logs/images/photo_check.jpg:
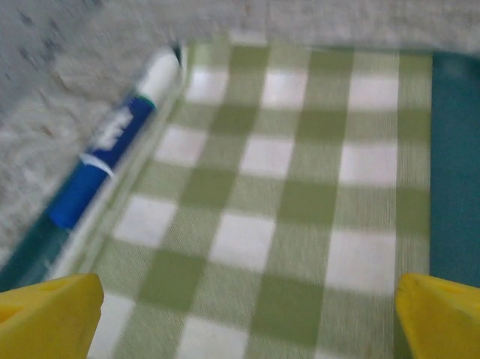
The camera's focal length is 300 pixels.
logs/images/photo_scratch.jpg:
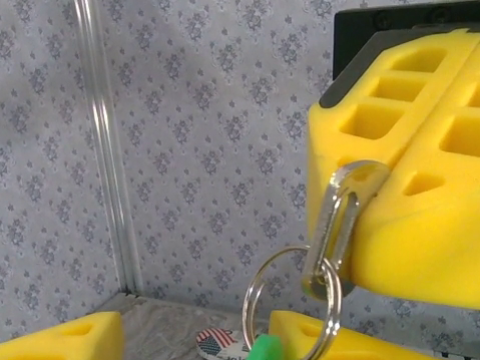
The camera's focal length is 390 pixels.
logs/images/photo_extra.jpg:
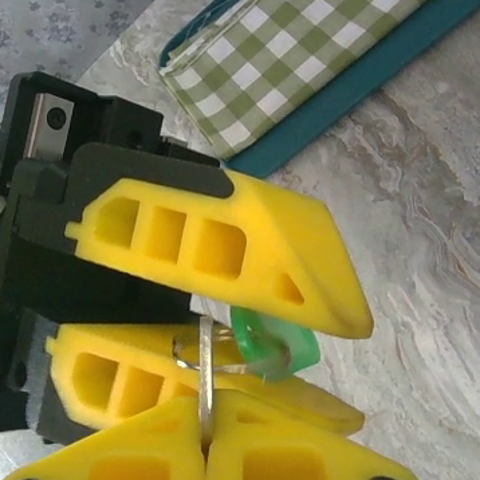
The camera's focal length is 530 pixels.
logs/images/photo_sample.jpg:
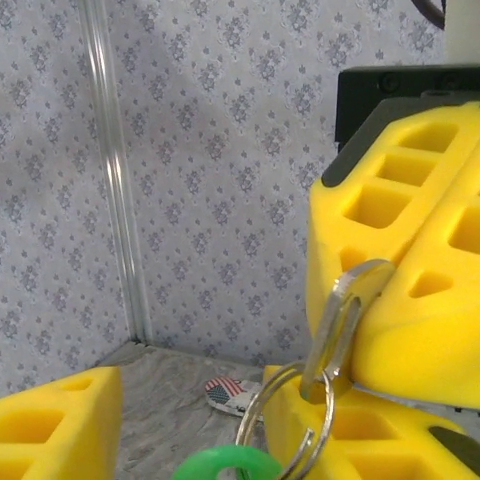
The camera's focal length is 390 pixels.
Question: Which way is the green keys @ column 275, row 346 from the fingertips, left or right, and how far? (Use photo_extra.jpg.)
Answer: Maybe 1.6 cm right.

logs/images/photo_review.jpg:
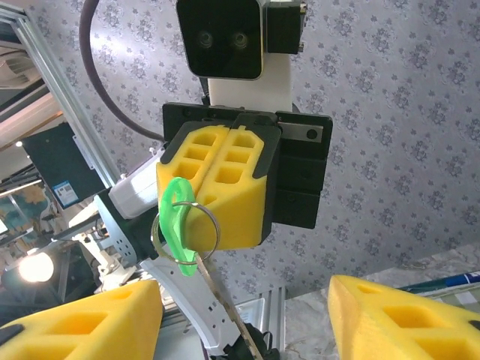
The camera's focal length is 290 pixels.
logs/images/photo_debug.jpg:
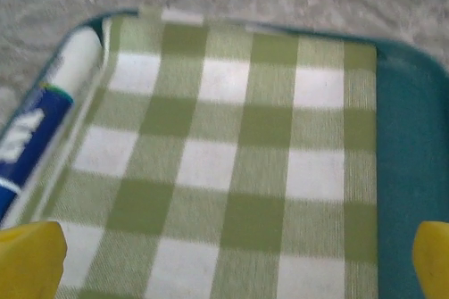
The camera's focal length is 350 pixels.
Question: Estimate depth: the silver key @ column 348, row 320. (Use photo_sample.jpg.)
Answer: I'd estimate 6.3 cm.

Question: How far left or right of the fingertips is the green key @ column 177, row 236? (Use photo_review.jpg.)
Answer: 2.4 cm left, more or less.

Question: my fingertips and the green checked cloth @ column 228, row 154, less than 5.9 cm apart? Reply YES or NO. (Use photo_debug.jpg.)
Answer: NO

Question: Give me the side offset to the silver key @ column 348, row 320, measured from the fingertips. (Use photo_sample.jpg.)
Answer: It comes to 2.5 cm right.

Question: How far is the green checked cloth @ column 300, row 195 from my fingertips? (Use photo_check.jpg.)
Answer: roughly 6.0 cm

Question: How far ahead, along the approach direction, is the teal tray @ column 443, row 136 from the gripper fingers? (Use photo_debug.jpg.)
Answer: The teal tray @ column 443, row 136 is 8.1 cm ahead.

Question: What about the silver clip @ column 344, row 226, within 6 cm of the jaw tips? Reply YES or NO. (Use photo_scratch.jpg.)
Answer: YES

